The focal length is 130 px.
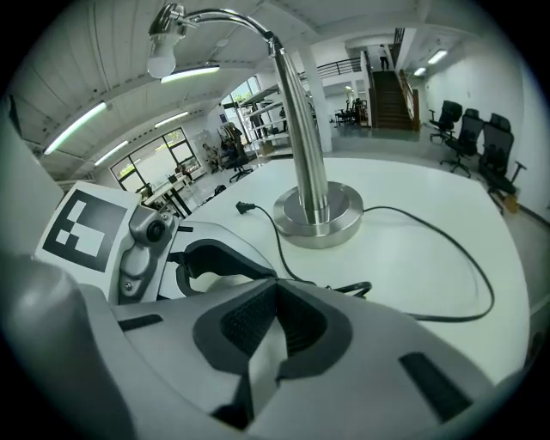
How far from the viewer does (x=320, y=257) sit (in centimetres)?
16.3

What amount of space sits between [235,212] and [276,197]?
107mm

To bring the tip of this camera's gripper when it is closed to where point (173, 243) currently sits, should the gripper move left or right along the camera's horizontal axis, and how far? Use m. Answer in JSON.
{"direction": "left", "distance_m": 0.090}

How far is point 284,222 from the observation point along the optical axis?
19.8cm

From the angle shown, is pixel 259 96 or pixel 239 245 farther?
pixel 259 96

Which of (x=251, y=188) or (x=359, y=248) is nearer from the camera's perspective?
(x=359, y=248)

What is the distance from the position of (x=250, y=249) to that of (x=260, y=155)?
4.278 m

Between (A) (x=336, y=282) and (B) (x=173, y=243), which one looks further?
(A) (x=336, y=282)

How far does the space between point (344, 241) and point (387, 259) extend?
0.198 ft

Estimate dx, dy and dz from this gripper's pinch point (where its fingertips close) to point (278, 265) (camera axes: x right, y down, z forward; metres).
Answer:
(0.008, 0.013, 0.065)

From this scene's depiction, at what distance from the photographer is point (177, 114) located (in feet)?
10.103

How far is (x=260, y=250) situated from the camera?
200 mm

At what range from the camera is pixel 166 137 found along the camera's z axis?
13.273ft

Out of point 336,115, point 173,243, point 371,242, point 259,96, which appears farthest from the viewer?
point 336,115

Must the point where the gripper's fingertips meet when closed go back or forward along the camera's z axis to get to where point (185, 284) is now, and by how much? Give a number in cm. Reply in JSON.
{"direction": "back", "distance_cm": 2.1}

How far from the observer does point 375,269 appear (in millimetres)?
126

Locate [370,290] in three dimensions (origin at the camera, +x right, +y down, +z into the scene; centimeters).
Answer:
(10.1, 7.9, 11.1)

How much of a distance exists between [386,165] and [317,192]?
300 mm

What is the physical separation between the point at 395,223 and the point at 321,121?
3318 mm

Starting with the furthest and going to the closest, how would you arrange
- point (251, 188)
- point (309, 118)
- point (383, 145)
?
1. point (383, 145)
2. point (251, 188)
3. point (309, 118)

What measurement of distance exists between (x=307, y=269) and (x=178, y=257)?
14.4 centimetres

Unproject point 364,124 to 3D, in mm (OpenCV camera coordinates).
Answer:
(2995, -3188, 3380)

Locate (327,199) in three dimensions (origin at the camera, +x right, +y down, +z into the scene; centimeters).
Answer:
(7.6, -2.6, 18.7)

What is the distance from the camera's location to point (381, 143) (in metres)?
2.111

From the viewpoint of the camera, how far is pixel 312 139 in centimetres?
14.0

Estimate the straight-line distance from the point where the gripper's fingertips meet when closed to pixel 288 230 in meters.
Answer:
0.089

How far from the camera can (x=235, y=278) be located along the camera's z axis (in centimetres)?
17.3
